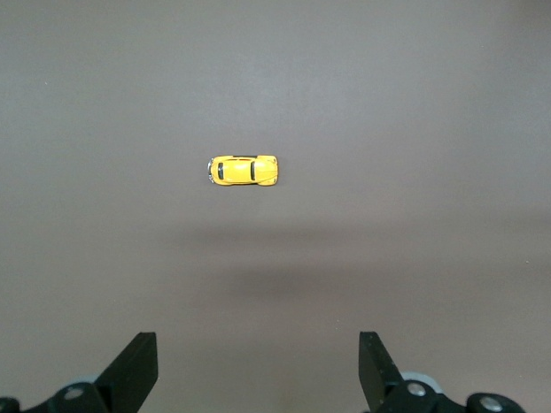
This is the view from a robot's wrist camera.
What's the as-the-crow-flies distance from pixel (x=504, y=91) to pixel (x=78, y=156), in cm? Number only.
68.0
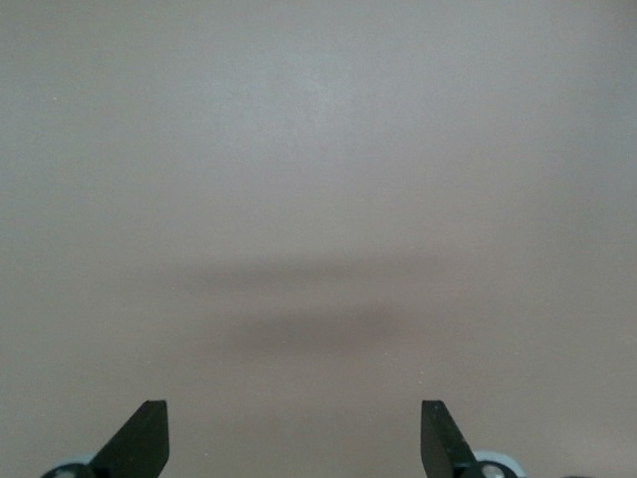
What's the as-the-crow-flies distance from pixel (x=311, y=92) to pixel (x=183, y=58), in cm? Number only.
16.2
